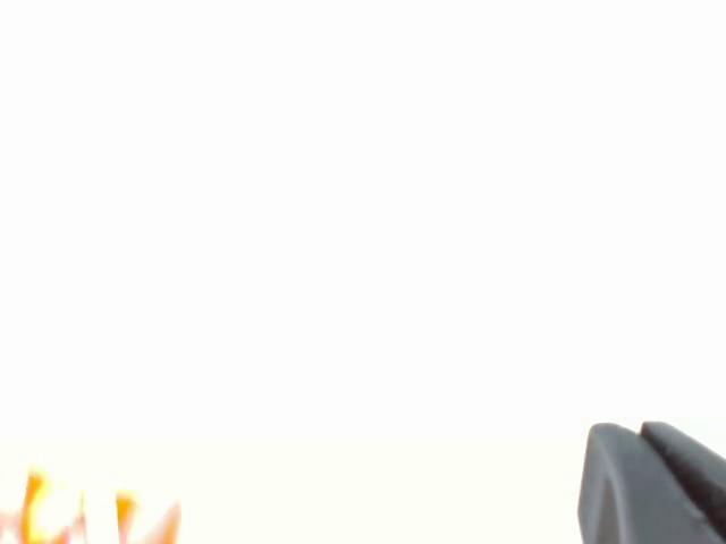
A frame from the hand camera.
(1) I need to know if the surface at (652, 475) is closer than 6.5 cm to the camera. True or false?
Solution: False
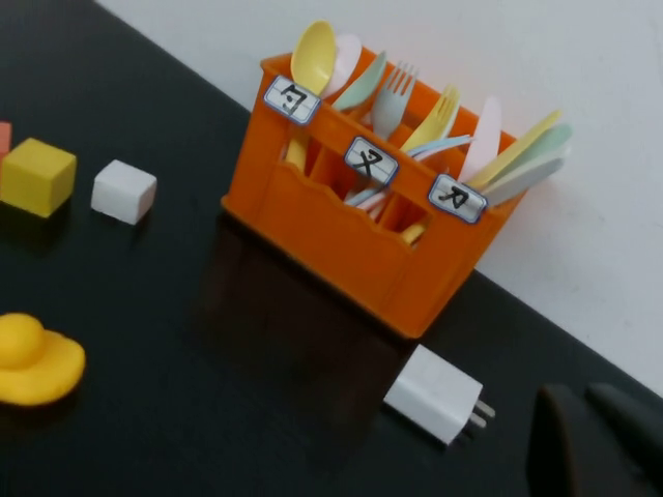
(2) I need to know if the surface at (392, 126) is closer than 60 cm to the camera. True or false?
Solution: True
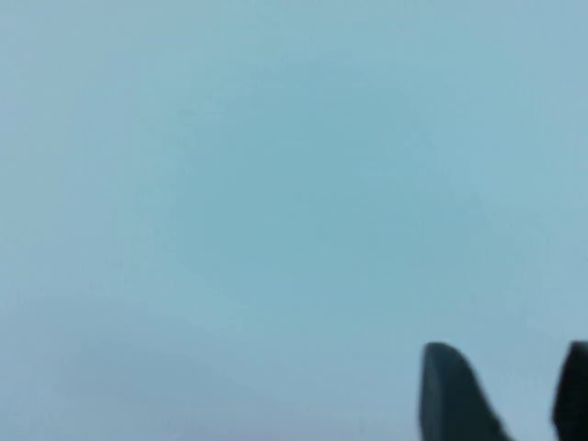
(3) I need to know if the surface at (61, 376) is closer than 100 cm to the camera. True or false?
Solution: True
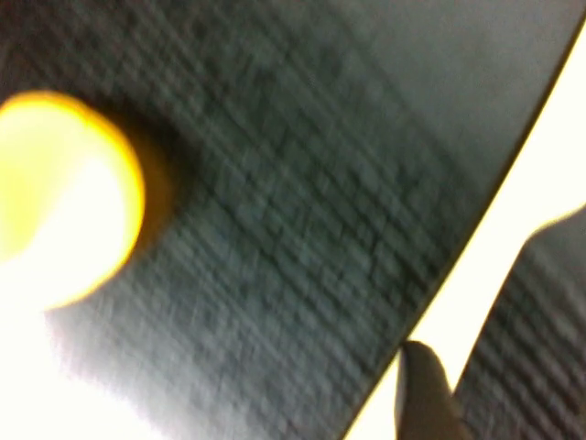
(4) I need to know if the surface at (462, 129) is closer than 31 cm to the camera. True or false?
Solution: True
